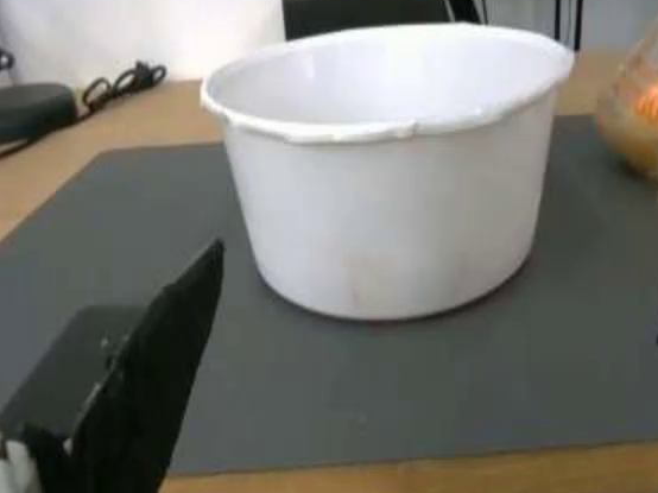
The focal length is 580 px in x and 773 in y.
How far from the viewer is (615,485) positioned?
24.1 cm

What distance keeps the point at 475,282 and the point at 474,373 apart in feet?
0.20

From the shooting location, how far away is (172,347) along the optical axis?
4.23 inches

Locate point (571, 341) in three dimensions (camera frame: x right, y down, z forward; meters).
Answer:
(0.131, 0.038, 0.296)

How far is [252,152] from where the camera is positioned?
0.32 meters

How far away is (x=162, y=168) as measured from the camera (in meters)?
0.59

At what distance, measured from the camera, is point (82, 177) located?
1.937ft

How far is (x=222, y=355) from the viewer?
1.073ft

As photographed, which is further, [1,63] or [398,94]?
[1,63]

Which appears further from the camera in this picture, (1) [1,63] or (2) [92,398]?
(1) [1,63]

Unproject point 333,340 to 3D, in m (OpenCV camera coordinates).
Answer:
(0.003, 0.040, 0.327)

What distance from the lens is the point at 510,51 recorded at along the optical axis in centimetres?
39.5

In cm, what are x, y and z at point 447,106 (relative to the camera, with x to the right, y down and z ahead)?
(9.2, -8.1, 44.3)

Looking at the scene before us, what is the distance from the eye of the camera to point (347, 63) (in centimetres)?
48.4

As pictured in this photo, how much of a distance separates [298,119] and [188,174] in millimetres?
145

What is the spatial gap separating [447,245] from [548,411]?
0.305 ft

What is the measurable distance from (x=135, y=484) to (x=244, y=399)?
0.660 ft

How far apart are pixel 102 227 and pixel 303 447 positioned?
0.29 meters

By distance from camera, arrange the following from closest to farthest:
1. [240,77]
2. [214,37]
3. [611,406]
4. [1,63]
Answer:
1. [611,406]
2. [240,77]
3. [1,63]
4. [214,37]

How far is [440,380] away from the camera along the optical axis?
288mm

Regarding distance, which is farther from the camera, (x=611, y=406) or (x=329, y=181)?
(x=329, y=181)

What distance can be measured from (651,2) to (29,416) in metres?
3.31

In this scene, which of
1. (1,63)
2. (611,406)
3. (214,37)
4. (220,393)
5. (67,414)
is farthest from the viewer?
(214,37)
